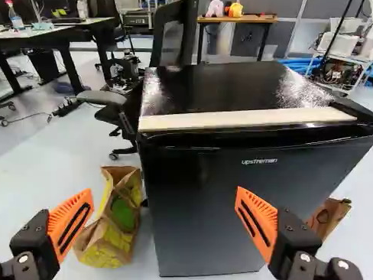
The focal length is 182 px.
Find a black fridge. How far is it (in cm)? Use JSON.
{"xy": [205, 217], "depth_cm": 48.9}
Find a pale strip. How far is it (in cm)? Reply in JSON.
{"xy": [246, 119], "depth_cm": 34.7}
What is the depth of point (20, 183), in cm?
131.5
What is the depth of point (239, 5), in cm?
222.2
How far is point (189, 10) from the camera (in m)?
0.69
